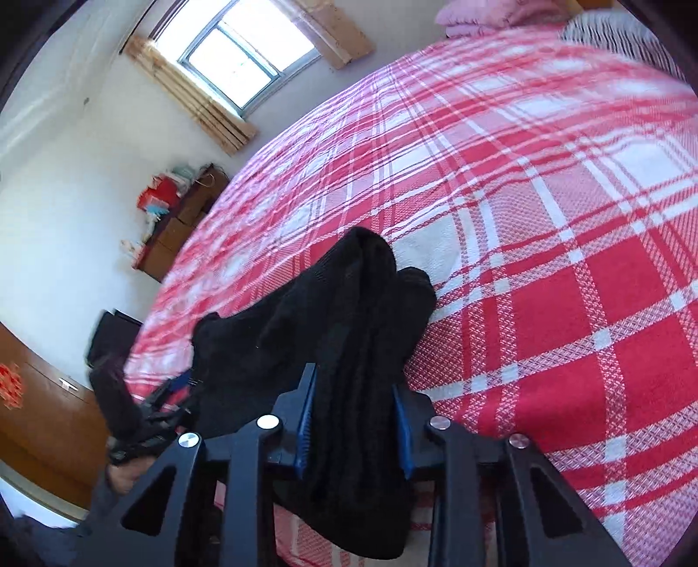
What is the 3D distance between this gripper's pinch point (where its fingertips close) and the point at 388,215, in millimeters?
133

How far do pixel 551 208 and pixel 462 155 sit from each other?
12.2cm

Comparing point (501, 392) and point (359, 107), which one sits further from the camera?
point (359, 107)

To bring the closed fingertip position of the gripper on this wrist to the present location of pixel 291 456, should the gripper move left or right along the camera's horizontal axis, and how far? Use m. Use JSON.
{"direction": "left", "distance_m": 0.018}

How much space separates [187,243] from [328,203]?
33.00 inches

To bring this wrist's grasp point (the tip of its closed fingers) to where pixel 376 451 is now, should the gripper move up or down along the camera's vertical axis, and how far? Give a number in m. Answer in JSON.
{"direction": "down", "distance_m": 0.022}

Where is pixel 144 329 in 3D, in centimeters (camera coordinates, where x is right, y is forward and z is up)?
(-66.5, 66.8, -9.4)

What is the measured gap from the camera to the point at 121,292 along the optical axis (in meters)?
1.744

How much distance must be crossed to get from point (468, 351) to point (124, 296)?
2.662 m

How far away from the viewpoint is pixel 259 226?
44.8 cm

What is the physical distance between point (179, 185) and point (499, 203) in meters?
3.017

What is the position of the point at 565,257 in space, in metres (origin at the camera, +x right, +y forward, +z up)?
(0.093, 0.088, 0.019)

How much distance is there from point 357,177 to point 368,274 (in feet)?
0.707

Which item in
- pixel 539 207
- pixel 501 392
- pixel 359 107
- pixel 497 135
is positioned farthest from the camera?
pixel 359 107

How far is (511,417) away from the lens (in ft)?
0.246

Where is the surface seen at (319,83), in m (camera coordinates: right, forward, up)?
(-0.263, 1.649, 1.780)

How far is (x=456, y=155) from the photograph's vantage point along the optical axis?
0.201 metres

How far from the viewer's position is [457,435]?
0.220ft

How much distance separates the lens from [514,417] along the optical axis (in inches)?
2.92

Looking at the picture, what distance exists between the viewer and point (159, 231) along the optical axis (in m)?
1.694

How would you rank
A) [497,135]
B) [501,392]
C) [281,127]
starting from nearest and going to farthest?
[501,392] → [497,135] → [281,127]

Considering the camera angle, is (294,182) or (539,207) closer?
(539,207)

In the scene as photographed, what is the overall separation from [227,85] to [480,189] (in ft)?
8.982

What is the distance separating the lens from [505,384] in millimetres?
84

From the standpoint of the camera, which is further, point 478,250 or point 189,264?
point 189,264

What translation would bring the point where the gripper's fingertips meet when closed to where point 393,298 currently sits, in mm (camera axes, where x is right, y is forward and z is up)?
(20, 3, 38)

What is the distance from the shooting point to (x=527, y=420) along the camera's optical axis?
0.231 feet
